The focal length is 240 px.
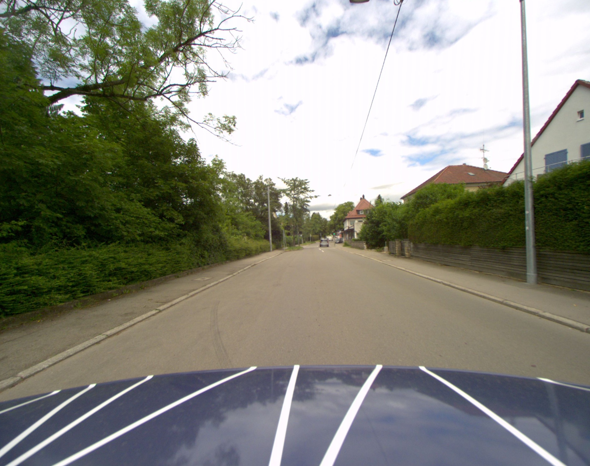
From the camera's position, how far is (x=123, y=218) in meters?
7.95

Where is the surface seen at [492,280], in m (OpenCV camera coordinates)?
(6.56, 1.60, 7.99)

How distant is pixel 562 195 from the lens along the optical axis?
240 inches

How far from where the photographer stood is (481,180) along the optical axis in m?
28.3

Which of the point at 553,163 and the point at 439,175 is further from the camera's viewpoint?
the point at 439,175

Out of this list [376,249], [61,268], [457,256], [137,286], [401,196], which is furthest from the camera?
[401,196]

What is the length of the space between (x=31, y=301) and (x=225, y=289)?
4696 millimetres

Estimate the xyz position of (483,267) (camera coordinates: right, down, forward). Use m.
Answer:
(7.08, 1.30, 9.05)

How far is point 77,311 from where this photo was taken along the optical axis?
19.5 feet

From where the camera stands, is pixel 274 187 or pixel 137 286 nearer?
pixel 137 286

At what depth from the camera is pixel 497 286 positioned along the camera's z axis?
7198 mm

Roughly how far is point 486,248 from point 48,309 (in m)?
12.8

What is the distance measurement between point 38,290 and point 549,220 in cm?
1207

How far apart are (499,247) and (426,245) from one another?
546cm

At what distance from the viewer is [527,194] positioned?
6910 mm

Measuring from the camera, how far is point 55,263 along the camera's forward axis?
574cm

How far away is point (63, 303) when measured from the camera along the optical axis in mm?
5471

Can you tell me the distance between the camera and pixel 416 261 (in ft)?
45.6

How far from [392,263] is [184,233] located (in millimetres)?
11616

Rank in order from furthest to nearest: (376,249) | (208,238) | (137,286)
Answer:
(376,249) → (208,238) → (137,286)

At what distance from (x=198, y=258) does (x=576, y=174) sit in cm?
1378

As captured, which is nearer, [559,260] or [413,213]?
[559,260]

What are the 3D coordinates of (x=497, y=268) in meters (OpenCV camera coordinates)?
(6.94, 1.24, 8.28)
